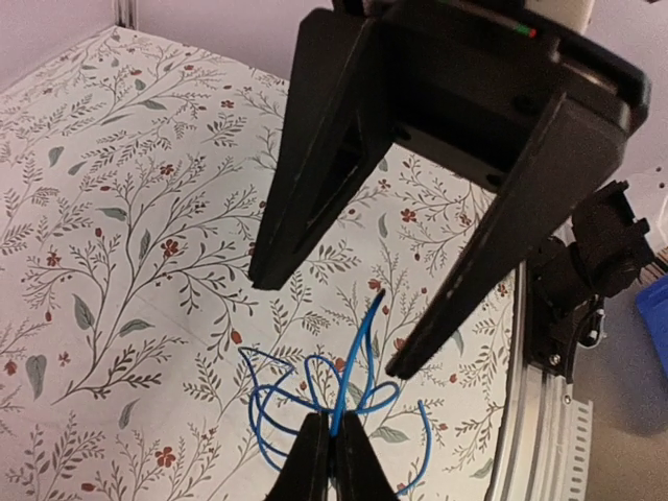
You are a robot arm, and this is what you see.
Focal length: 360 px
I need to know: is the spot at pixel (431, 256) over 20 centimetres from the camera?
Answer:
yes
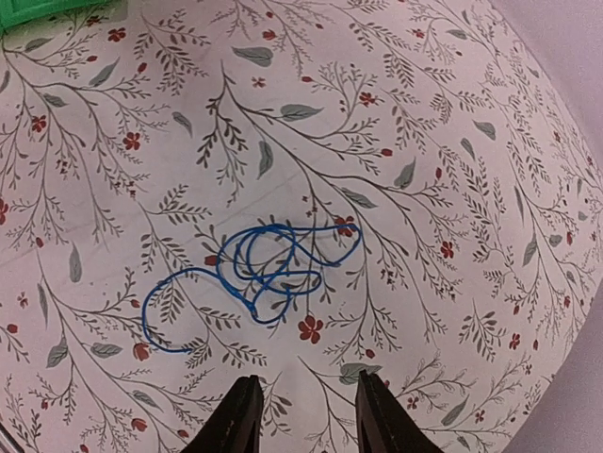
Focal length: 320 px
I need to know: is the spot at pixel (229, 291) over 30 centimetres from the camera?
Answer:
no
